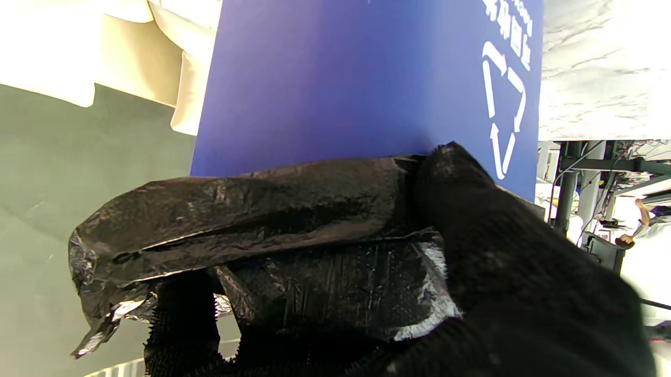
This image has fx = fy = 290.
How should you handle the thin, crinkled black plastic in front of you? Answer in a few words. Grip gently and avoid tearing it.
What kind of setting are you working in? You are in an indoor space with a plain grey-green floor.
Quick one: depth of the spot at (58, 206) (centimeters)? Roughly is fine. 42
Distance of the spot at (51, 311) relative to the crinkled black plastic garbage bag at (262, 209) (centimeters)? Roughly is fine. 56
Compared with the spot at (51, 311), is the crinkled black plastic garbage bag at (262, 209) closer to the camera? Yep.
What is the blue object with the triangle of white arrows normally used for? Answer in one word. Recycling
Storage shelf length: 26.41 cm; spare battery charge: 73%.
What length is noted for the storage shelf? The storage shelf is noted as 26.41 cm long.
